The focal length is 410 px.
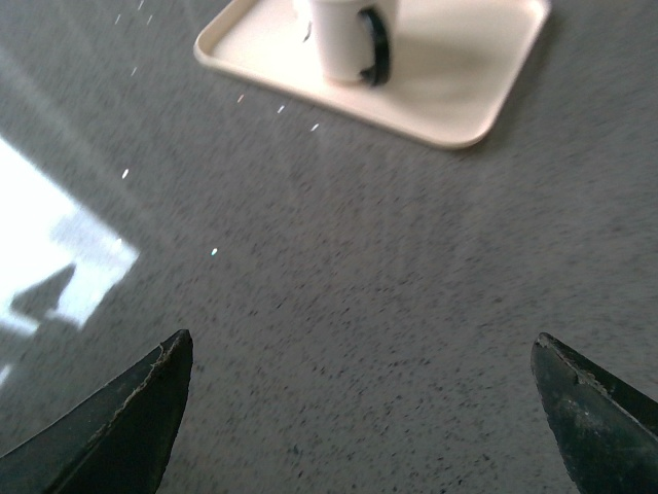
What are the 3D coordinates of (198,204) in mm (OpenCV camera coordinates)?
(-110, -40, 345)

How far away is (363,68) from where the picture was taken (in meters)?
0.362

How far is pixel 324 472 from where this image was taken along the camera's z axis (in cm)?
24.6

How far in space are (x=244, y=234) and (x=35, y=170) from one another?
0.211 metres

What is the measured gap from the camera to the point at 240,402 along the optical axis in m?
0.267

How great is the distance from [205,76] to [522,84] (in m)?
0.315

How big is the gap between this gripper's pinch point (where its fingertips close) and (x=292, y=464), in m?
0.186

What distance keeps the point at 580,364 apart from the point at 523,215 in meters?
0.267

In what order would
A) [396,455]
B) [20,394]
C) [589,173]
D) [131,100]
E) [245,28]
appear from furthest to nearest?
[245,28]
[131,100]
[589,173]
[20,394]
[396,455]

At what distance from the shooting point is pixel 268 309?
297 millimetres

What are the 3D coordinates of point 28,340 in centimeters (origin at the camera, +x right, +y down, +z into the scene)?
(-21.9, 6.4, 29.5)

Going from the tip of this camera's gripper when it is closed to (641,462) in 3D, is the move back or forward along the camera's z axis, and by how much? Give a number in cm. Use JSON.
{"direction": "back", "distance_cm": 3.2}

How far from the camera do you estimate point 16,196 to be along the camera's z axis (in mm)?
355

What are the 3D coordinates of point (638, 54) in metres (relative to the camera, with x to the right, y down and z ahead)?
(0.308, -0.197, 0.404)

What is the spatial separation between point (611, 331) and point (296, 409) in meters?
0.222

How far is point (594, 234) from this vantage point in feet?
1.036

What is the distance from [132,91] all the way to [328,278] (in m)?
0.291

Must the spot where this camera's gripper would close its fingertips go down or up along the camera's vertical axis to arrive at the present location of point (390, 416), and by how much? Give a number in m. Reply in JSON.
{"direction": "down", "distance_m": 0.081}

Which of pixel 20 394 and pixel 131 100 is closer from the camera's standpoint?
pixel 20 394

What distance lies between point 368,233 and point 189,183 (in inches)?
6.37

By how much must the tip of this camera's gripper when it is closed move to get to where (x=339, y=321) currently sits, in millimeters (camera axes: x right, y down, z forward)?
(-1, 27, 190)

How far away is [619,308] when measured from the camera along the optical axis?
0.949ft

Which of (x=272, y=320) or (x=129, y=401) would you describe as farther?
(x=272, y=320)

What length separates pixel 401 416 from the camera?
258 millimetres

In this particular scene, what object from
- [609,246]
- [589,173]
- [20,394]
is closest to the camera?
[20,394]

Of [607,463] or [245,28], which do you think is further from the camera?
[245,28]

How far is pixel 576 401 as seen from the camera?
8.3 cm
